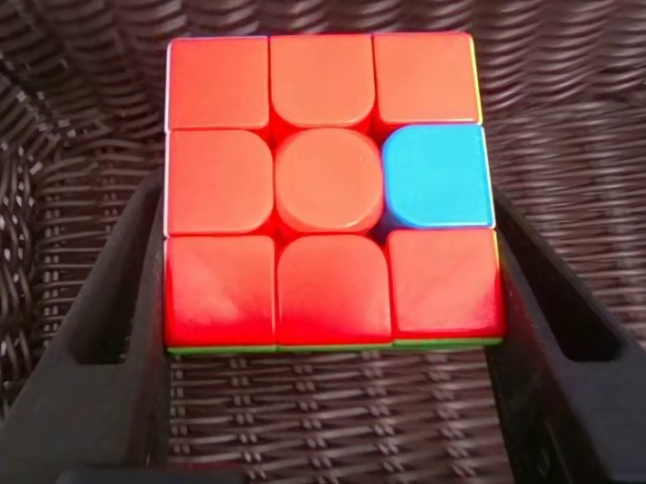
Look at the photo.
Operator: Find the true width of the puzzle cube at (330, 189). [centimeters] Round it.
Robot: Looks like 2 cm.
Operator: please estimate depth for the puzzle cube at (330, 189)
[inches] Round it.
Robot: 4 in or so.
